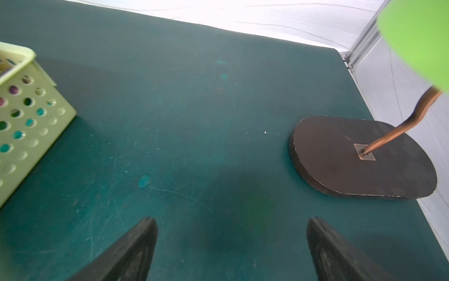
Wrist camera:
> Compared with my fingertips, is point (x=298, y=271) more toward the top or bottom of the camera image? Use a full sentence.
Point (x=298, y=271) is closer to the bottom edge than the fingertips.
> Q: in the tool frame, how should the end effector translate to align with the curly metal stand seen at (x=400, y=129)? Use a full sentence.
The horizontal and vertical correction to target the curly metal stand seen at (x=400, y=129) is 204 mm to the right and 11 mm up.
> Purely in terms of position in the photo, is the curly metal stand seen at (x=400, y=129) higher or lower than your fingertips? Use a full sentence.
In the photo, the curly metal stand seen at (x=400, y=129) appears higher than the fingertips.
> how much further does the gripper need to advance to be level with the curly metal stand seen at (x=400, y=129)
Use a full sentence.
Counting only the direction the gripper points, the curly metal stand seen at (x=400, y=129) is ahead of the jaw tips by 112 mm.
